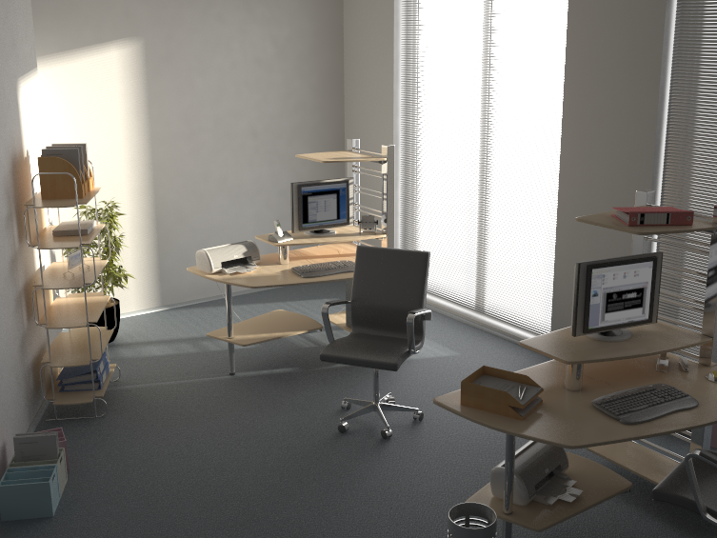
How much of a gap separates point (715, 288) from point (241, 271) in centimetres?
317

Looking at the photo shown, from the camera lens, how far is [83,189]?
5.31 m

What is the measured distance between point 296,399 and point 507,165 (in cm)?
245

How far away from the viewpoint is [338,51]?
7994 millimetres

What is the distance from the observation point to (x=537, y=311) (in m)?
6.50

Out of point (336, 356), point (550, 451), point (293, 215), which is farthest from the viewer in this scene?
point (293, 215)

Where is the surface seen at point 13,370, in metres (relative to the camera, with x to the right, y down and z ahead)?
(-1.99, 0.59, 4.99)

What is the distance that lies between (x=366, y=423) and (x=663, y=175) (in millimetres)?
2480

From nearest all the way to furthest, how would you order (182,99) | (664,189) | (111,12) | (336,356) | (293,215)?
(336,356) < (664,189) < (293,215) < (111,12) < (182,99)

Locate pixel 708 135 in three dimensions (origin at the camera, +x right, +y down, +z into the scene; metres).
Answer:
(2.14, -0.81, 5.04)

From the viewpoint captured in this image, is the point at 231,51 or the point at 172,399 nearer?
the point at 172,399

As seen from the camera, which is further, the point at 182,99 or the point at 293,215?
the point at 182,99

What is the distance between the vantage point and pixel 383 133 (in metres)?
7.71

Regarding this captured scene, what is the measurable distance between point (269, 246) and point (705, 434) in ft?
15.3

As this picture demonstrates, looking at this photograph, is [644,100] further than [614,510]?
Yes

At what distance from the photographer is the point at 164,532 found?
4.21 metres

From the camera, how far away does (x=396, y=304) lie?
209 inches

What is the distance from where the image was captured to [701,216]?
417 centimetres

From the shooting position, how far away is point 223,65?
737 cm

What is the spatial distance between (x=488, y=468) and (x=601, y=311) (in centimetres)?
121

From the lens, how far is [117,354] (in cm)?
651

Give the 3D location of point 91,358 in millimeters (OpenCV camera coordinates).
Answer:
(-1669, 560, 5400)

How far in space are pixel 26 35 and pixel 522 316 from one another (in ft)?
13.4
